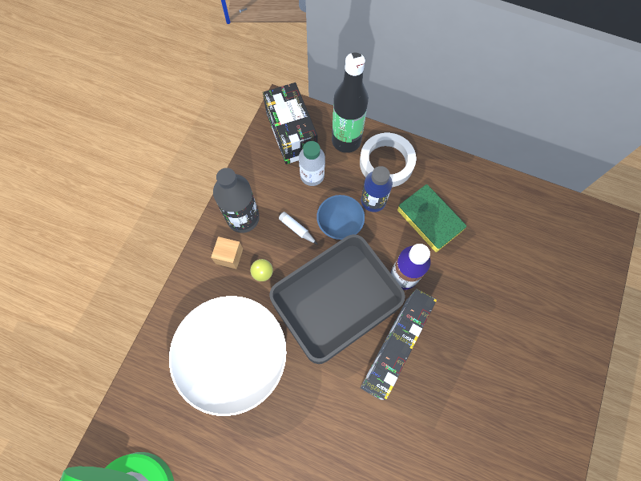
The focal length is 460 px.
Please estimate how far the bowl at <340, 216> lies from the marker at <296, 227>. 0.089 meters.
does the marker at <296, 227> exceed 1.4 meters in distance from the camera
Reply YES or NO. NO.
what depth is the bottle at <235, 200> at 0.747 meters.
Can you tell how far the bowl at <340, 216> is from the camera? 0.874 meters.
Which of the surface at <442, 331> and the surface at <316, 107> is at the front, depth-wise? The surface at <442, 331>.
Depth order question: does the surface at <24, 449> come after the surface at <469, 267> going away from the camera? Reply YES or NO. YES.
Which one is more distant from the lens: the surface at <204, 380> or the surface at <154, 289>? The surface at <154, 289>.
